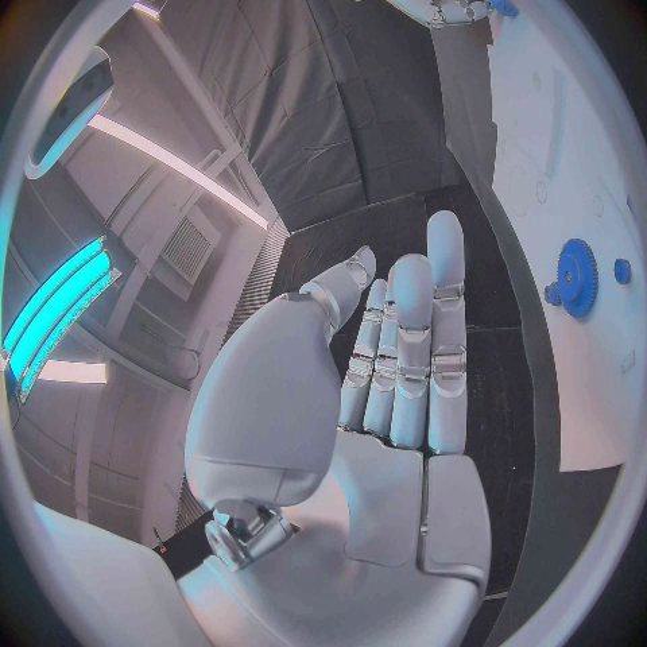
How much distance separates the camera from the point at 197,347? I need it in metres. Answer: 1.361
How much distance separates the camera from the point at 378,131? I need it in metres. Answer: 0.788
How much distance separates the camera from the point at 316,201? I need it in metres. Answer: 1.260
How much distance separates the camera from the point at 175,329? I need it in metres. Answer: 1.334
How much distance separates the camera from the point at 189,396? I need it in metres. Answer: 1.237
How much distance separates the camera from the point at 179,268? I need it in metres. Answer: 1.381
